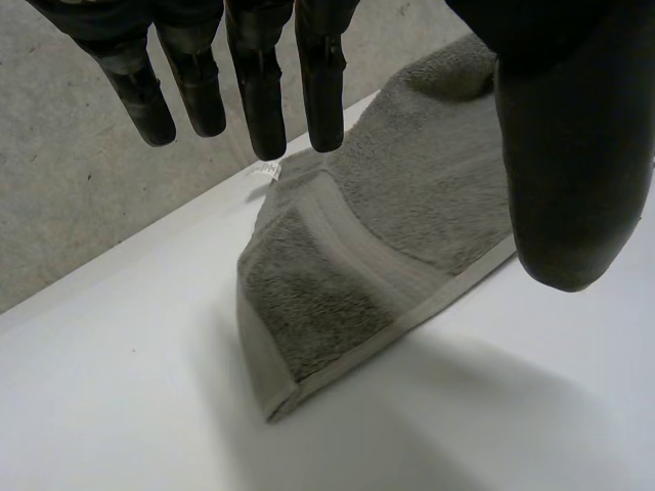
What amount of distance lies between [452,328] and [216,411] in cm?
11.1

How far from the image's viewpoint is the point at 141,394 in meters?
0.218

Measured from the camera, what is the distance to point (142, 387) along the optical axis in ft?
0.736

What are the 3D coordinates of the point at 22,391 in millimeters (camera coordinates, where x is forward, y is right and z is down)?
(289, -223, 104)

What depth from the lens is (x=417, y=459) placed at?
0.124 meters

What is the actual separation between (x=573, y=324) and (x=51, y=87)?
62.8 centimetres

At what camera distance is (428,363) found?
153 mm

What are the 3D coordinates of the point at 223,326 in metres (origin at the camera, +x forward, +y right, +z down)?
(0.243, -0.063, 0.047)

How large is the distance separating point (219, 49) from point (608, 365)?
0.642 metres

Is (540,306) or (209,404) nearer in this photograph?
(540,306)

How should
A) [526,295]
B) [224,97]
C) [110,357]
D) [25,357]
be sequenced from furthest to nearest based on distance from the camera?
[224,97]
[25,357]
[110,357]
[526,295]

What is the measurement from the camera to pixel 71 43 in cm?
51.6

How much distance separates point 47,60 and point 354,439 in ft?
1.984

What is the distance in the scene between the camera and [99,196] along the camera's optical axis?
0.569m

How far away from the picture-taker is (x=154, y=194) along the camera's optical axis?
603mm

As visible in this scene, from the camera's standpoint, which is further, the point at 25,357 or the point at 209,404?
the point at 25,357

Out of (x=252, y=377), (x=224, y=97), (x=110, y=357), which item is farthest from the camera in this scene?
(x=224, y=97)

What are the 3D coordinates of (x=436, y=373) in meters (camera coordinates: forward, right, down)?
(0.147, 0.040, 0.046)

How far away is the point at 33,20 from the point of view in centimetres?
49.3

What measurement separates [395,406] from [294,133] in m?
0.615

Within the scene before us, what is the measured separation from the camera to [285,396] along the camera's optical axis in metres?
0.165

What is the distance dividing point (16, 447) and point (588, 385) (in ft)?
0.941

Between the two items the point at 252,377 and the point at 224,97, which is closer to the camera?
the point at 252,377
